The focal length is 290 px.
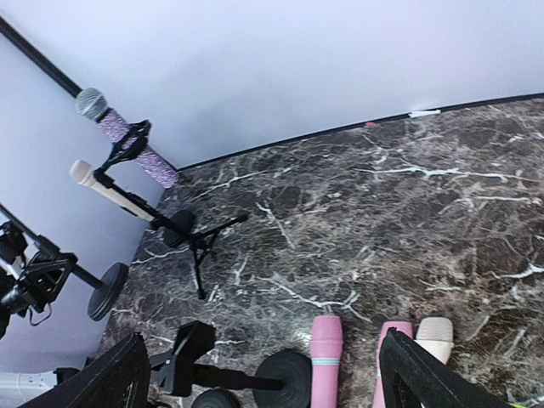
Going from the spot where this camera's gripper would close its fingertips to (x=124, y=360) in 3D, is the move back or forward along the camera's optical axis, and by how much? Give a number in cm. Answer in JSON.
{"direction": "back", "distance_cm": 1.7}

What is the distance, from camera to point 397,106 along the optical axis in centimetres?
53.9

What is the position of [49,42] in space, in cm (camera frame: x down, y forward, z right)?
(-47.5, 60.3, -63.1)

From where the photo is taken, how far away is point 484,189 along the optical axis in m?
0.353

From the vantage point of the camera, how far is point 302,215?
548mm

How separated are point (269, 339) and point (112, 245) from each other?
660 millimetres

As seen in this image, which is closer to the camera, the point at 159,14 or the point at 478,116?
the point at 478,116

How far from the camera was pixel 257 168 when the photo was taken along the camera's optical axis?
0.710 meters

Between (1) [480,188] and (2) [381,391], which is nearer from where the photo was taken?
(2) [381,391]

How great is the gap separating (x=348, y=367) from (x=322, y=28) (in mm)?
546

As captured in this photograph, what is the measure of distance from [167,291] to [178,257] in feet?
0.311

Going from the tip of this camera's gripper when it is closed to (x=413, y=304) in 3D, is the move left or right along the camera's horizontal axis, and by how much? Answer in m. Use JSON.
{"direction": "right", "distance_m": 0.200}

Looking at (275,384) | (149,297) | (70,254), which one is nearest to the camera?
(275,384)

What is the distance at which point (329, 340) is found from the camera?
34.5 centimetres

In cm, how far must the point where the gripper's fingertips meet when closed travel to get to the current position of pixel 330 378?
29.9

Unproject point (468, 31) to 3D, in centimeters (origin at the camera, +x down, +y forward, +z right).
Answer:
(-29.0, 34.3, 34.3)

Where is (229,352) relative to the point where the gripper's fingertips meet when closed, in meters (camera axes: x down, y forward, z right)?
(0.208, 0.373, -0.061)

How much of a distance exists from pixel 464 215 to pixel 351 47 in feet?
1.139

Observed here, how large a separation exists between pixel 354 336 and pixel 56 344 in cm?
83.8

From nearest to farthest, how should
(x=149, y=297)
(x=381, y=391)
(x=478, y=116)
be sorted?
(x=381, y=391) → (x=478, y=116) → (x=149, y=297)

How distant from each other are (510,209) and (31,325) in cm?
111.8

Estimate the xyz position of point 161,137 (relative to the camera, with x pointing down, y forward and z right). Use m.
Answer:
(-0.219, 0.893, -0.333)

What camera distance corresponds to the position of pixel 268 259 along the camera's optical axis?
53.7 centimetres

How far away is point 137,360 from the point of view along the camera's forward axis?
0.084 metres

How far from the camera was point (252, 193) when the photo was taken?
671 millimetres

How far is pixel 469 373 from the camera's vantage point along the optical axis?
0.807 ft

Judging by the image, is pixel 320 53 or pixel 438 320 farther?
pixel 320 53
